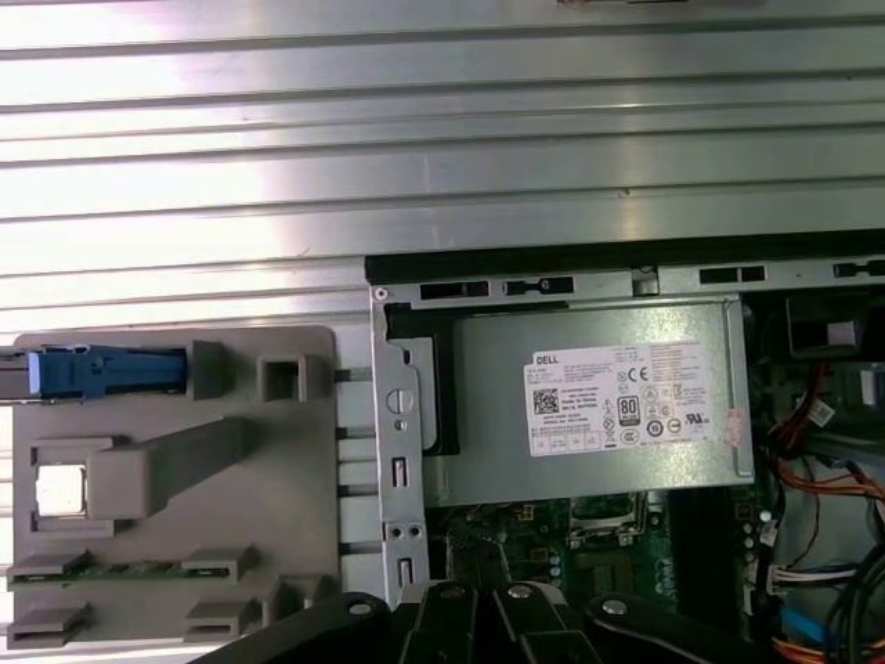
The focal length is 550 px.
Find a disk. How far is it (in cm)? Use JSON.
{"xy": [112, 375], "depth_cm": 26.0}
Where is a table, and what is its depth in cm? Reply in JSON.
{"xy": [416, 139], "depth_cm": 38.5}
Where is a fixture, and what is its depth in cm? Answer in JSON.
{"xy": [168, 458], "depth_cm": 25.3}
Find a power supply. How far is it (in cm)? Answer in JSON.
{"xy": [595, 417], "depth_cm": 22.3}
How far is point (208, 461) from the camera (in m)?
0.312
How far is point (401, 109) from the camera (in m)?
0.385
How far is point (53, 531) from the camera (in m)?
0.353
